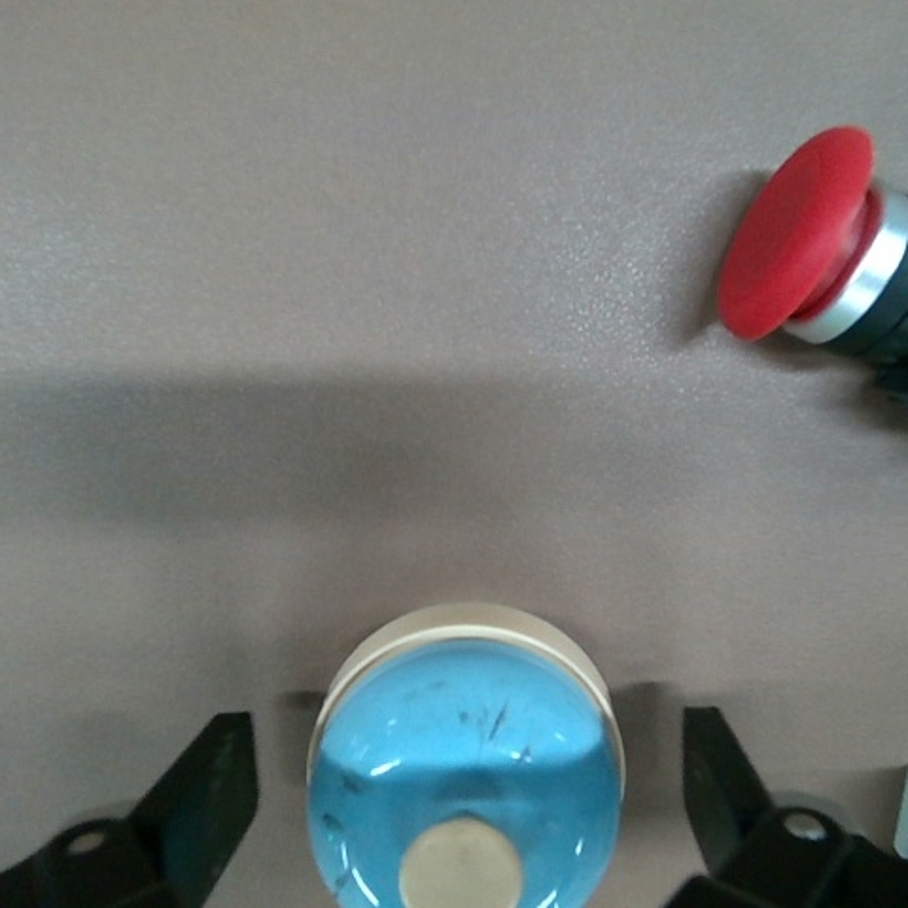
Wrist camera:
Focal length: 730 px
Q1. What's the fingertip-to-target distance if the target is the blue bell @ 470,753 in cm?
A1. Close to 4.2 cm.

